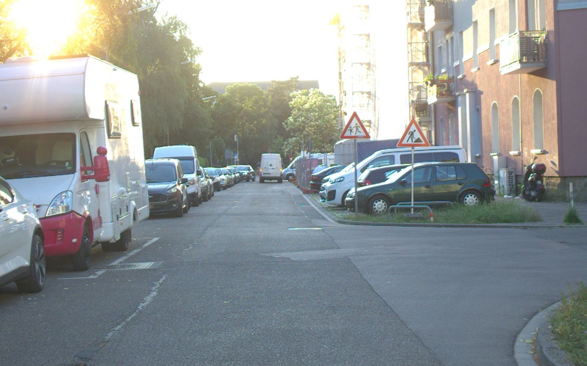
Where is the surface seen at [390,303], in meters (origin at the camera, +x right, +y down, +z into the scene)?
(1.06, 1.32, 12.85)

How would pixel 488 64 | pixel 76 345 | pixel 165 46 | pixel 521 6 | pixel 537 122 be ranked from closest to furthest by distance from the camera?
pixel 76 345, pixel 537 122, pixel 521 6, pixel 488 64, pixel 165 46

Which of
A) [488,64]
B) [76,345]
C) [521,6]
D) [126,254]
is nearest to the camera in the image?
[76,345]

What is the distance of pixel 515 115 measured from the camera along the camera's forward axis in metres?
42.6

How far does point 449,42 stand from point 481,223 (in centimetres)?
3239

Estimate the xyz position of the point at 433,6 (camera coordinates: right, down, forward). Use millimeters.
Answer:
(7297, -9115, 60536)

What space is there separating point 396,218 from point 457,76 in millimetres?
27491

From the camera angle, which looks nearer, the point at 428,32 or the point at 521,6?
the point at 521,6

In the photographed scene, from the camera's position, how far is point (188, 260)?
1878 cm

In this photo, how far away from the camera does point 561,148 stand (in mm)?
35365

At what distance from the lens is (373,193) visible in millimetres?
31814

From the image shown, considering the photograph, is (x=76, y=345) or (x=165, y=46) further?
(x=165, y=46)

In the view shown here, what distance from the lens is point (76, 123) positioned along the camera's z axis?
657 inches

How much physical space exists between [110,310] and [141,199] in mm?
8054

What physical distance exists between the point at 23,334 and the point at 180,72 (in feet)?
227

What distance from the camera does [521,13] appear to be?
136 feet

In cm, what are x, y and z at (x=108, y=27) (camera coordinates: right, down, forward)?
(-510, -428, 3211)

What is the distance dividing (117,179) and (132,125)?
11.4 feet

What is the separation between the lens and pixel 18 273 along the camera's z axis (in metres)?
12.5

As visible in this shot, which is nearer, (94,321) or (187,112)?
(94,321)

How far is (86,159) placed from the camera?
55.7 feet

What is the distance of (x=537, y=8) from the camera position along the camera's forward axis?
38136 millimetres

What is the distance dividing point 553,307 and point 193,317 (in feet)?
12.6
